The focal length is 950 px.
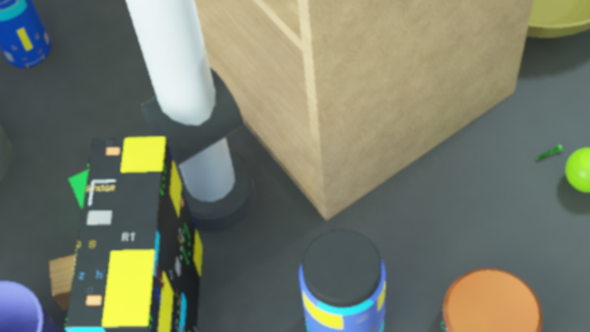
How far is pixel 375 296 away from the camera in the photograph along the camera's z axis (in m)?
0.77

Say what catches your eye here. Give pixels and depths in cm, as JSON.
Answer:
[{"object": "can", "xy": [490, 319], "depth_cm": 83.9}]

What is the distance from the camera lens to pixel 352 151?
863mm

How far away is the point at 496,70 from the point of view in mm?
932

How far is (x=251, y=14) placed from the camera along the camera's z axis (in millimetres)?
1060

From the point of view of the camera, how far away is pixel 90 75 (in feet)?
3.44
